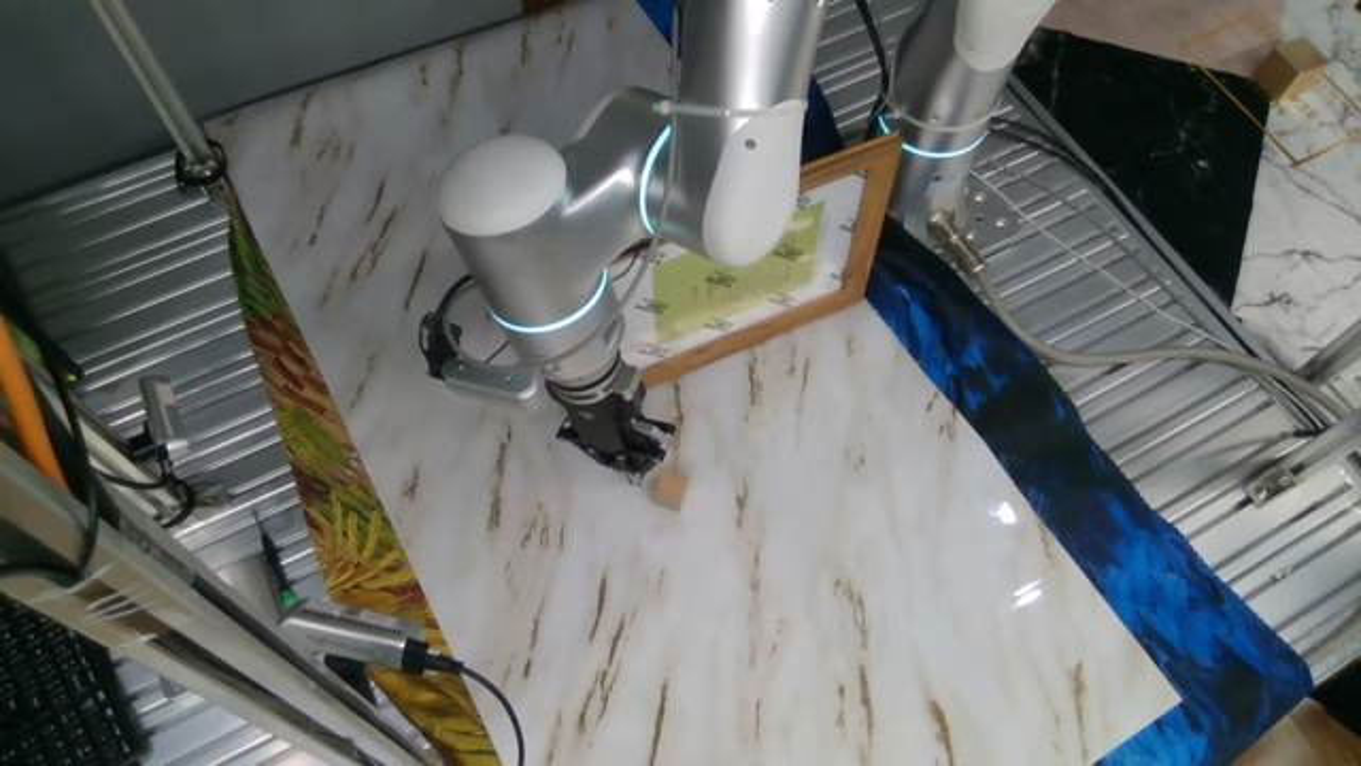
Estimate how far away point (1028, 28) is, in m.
0.937
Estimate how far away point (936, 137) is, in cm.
105.0
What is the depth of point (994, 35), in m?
0.918
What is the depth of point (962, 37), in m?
0.925
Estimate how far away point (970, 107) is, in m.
1.012
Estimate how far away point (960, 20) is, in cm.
90.6
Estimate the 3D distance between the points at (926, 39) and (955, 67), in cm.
4.0
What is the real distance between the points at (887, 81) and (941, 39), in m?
0.111
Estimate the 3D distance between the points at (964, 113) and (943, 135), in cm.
3.4
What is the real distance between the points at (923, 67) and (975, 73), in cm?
5.1
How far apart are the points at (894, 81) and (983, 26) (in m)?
0.146
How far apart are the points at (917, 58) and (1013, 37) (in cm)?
9.5
